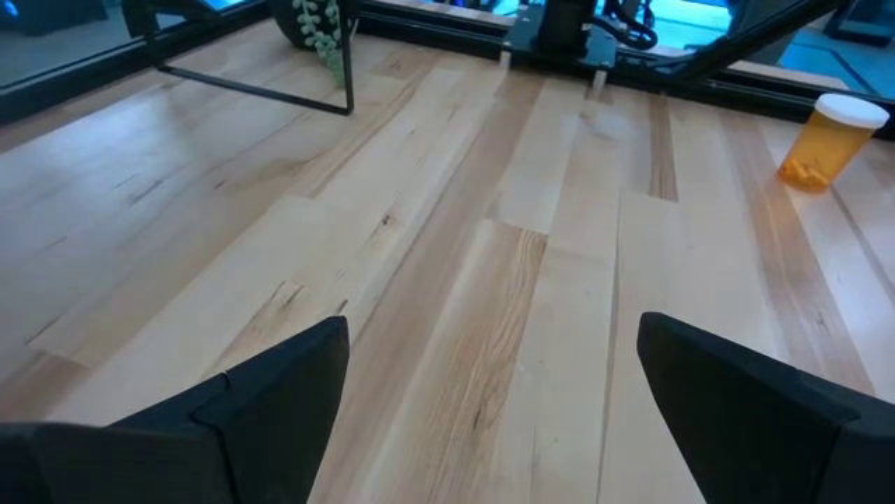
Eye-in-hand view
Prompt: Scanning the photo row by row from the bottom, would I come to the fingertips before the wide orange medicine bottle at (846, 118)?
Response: yes

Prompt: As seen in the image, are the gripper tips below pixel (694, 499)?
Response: no

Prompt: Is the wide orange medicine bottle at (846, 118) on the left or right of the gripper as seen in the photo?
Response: right

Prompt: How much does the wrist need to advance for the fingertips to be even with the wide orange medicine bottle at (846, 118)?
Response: about 10.0 inches

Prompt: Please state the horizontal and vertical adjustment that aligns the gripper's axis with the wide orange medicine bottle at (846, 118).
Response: right 11.2 inches, then up 1.5 inches

